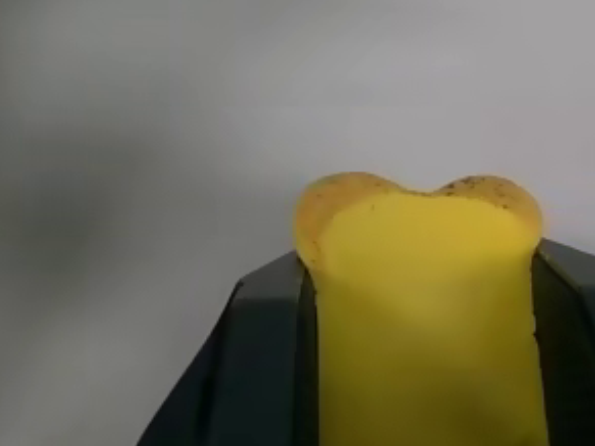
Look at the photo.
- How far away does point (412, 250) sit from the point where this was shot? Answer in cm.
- 9.6 centimetres
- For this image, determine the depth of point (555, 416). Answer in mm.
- 82 millimetres
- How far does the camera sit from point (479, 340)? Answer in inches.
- 3.6 inches
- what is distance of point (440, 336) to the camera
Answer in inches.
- 3.6 inches
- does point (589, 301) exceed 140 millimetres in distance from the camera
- no
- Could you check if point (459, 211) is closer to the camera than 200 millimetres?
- yes
